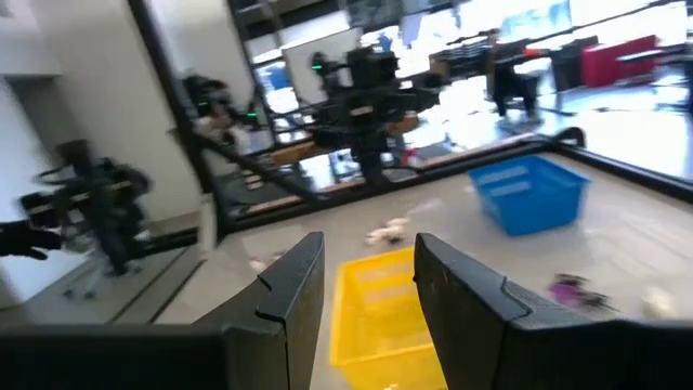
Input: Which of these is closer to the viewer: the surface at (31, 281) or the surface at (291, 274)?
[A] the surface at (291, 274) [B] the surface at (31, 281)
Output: [A] the surface at (291, 274)
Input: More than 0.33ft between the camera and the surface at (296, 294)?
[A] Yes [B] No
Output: [B] No
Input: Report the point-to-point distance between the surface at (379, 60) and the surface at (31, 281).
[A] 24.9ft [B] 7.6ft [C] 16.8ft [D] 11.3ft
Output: [D] 11.3ft
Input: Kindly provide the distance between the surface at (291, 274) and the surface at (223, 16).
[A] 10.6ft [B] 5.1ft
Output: [A] 10.6ft
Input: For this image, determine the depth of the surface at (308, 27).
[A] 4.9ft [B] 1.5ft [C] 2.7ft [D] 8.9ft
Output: [D] 8.9ft
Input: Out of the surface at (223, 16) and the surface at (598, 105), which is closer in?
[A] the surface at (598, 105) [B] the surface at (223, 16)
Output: [B] the surface at (223, 16)
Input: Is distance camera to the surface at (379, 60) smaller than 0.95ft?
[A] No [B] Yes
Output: [A] No
